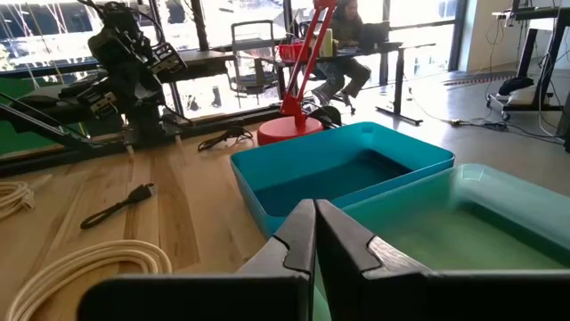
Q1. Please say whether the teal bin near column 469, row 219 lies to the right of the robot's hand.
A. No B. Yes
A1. B

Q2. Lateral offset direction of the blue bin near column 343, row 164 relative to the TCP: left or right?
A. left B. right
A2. B

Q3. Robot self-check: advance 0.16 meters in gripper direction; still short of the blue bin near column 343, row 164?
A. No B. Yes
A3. B

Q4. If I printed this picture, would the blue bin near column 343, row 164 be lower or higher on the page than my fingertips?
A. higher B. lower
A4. A

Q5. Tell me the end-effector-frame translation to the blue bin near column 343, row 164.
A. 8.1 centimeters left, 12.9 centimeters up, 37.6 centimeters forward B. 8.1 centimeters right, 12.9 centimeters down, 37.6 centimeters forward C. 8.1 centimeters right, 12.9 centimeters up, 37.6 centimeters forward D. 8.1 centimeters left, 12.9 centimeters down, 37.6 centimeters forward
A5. B

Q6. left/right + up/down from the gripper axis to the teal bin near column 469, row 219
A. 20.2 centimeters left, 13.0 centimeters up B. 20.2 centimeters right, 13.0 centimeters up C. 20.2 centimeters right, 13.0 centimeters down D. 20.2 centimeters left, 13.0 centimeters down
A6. C

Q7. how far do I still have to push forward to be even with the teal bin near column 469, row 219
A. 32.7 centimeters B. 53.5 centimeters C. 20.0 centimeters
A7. C

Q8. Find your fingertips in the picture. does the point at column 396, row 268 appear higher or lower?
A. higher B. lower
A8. B

